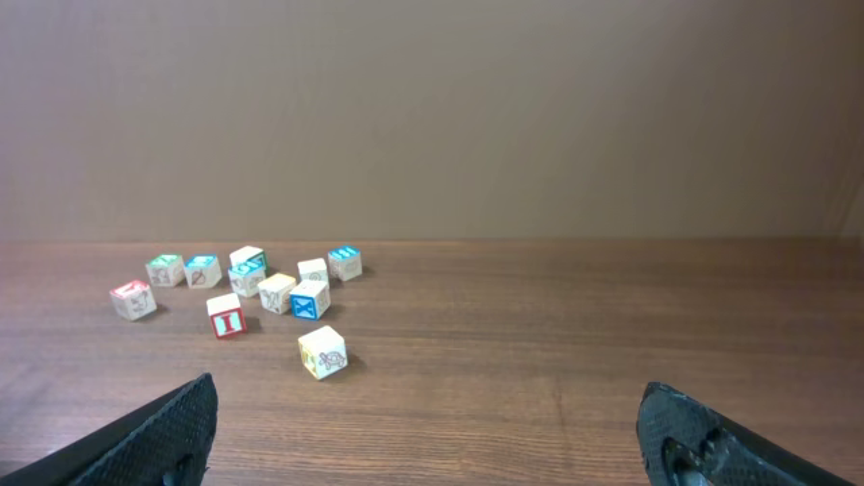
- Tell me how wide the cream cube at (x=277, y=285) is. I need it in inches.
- 1.4 inches
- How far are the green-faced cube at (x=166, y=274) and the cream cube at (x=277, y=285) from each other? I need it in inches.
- 6.7 inches
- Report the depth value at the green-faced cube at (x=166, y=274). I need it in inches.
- 21.0 inches
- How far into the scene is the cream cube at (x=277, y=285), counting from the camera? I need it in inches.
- 18.6 inches
